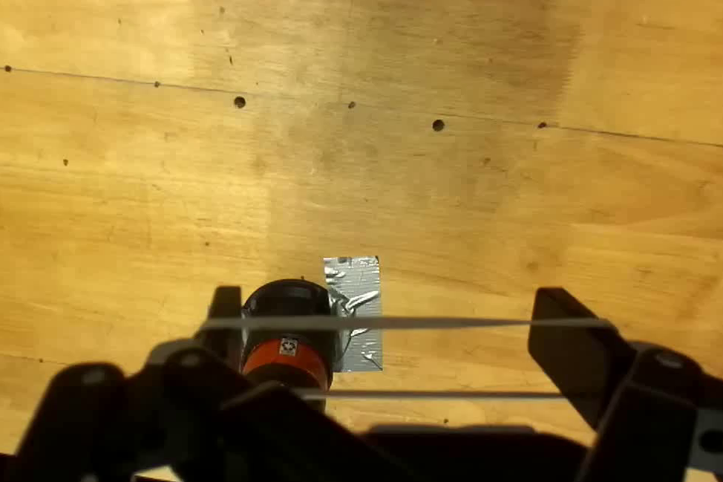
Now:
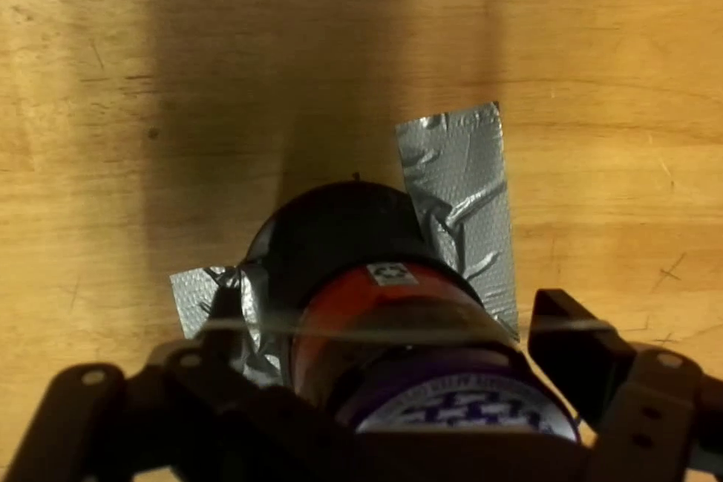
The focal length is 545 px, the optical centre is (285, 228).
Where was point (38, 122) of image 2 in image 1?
[156, 231]
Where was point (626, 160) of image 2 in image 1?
[447, 294]
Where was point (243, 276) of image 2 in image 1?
[241, 312]
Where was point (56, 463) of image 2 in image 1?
on the gripper
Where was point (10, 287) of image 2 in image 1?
[134, 296]
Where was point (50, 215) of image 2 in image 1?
[156, 269]
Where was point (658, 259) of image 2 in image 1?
[463, 345]
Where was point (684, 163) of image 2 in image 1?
[480, 301]
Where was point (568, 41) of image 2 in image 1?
[417, 235]
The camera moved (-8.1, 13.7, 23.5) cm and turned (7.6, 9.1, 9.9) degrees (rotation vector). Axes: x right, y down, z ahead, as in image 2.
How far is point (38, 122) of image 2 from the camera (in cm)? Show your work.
In image 1: (156, 231)
Lens distortion: small
Corrected for the turn = (156, 231) rotated by (-7.6, -9.1, -9.9) degrees = (67, 337)
Disparity in y = 337 - 122 = 215 px
Pixels from centre = 337 - 228 = 109 px
Depth = (focal length * move down - pixels from centre * move ahead) / disparity = (545 * 13.7 - 109 * 23.5) / 215 = (7466.5 - 2561.5) / 215 = 4905 / 215 = 22.8 cm
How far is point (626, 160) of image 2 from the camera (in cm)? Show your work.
In image 1: (447, 294)
Lens distortion: small
Corrected for the turn = (447, 294) rotated by (-7.6, -9.1, -9.9) degrees = (374, 344)
Disparity in x = 374 - 626 = -252 px
Pixels from centre = 374 - 285 = 89 px
Depth = (focal length * move right - pixels from centre * move ahead) / disparity = (545 * (-8.1) - 89 * 23.5) / (-252) = (-4414.5 - 2091.5) / (-252) = -6506 / (-252) = 25.8 cm
